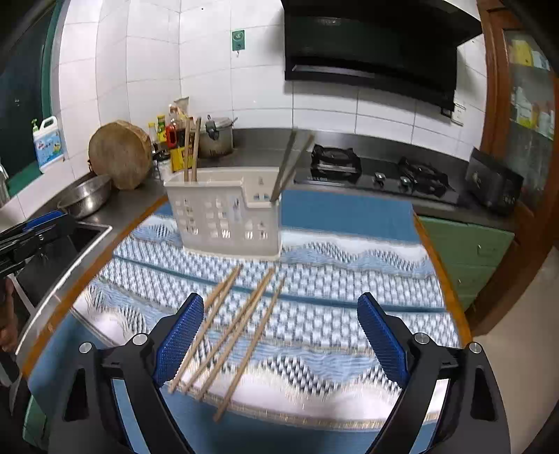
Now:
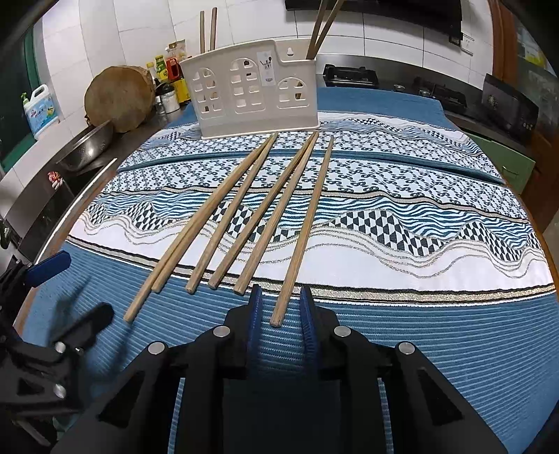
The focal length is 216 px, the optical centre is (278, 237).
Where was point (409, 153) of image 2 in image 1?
[348, 294]
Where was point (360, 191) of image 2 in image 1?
[289, 339]
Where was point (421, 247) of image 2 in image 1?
[320, 389]
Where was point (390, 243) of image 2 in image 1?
[296, 385]
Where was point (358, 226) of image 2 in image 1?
[278, 370]
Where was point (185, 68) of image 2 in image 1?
[168, 191]
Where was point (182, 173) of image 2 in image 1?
[165, 288]
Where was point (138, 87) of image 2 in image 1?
[137, 152]
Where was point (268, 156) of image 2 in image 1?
[230, 292]
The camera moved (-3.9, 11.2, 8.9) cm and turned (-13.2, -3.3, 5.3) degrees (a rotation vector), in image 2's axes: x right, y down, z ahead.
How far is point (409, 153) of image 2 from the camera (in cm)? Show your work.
Same point in image 1: (348, 294)
Lens distortion: too large to triangulate
Estimated depth ≈ 22.3 cm
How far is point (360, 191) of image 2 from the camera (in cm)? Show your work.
Same point in image 1: (289, 339)
Lens distortion: too large to triangulate
Estimated depth ≈ 19.2 cm
